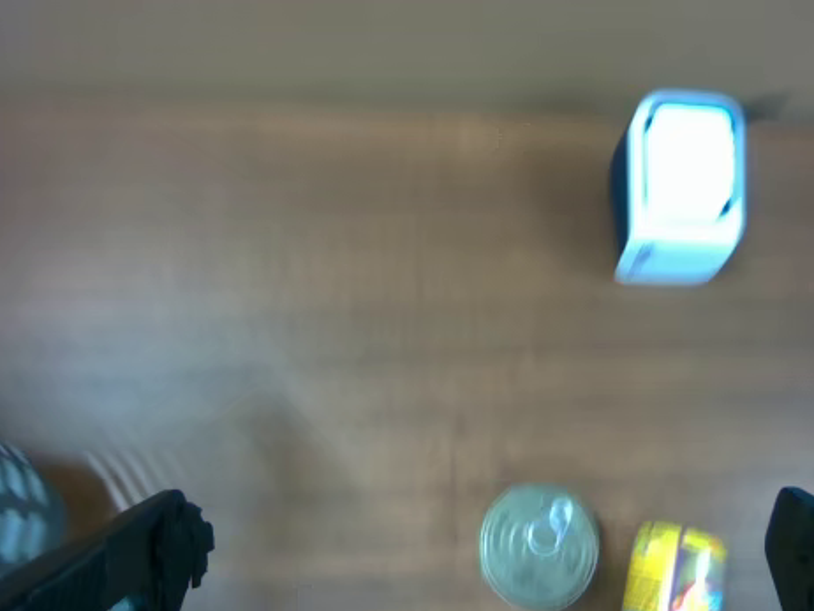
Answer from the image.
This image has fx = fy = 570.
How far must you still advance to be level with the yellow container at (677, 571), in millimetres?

Approx. 170 millimetres.

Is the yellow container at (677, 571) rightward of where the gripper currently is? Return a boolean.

true

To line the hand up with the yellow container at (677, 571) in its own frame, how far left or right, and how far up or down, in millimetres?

Right 117 millimetres and down 216 millimetres.

